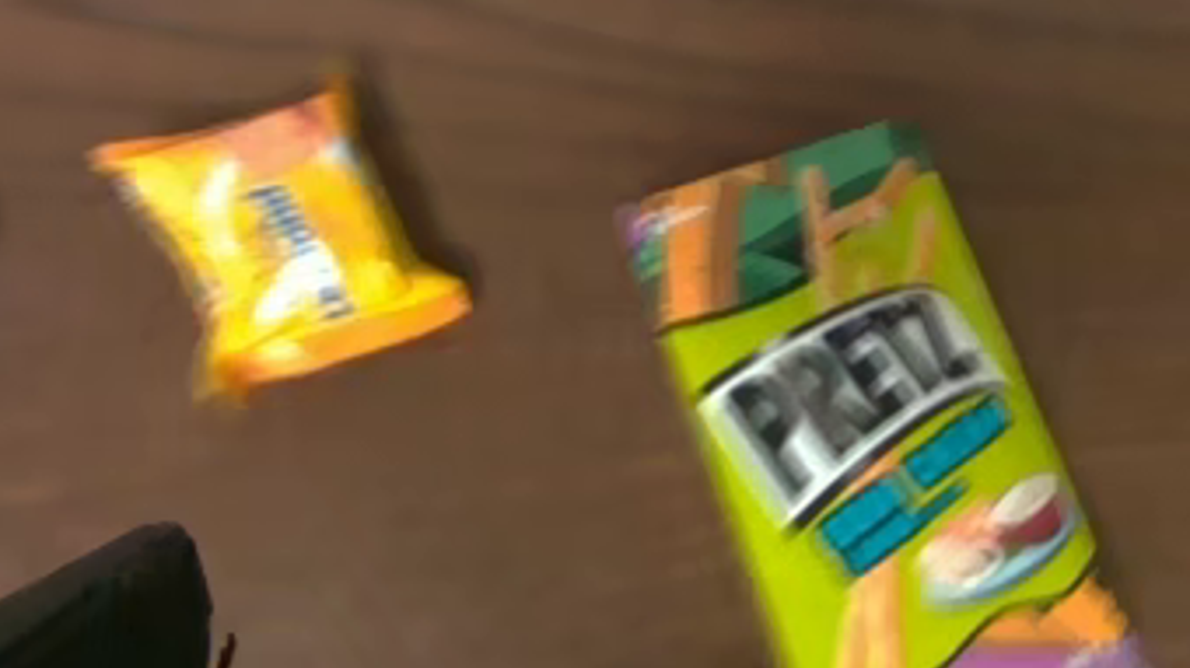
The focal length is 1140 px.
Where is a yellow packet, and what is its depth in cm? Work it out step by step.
Pixel: (257, 197)
Opposite edges: (226, 126), (347, 359)
Size in pixels = √((347 − 226)² + (359 − 126)²) = 263 px
Actual size ≈ 6.4 cm
Distance from the camera = focal length × actual size / size in pixels = 1140 × 6.4 / 263 = 27.7 cm
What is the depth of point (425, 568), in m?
0.27
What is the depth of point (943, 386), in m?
0.27
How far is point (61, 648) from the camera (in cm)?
7.9
